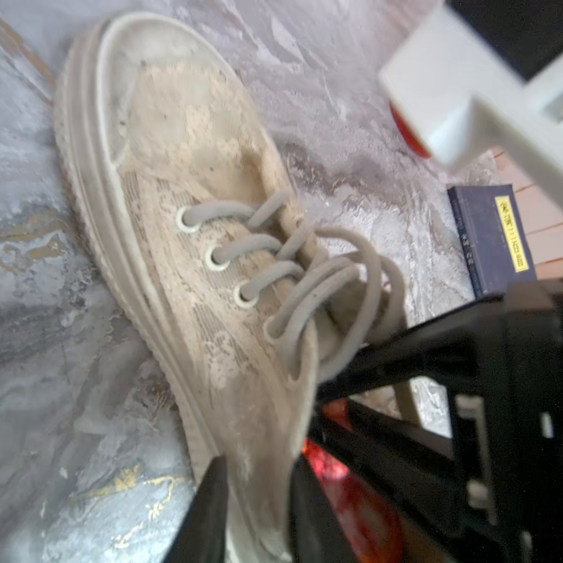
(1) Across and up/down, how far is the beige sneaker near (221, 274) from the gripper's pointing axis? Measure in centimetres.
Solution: left by 1.3, up by 4.1
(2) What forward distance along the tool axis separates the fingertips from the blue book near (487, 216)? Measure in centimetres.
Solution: 30.3
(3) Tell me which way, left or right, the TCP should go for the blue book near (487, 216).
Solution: right
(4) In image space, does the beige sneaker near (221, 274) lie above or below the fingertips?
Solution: above
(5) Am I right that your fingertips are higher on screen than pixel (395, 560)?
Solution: yes
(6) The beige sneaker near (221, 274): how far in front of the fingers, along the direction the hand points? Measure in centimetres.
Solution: 4.0
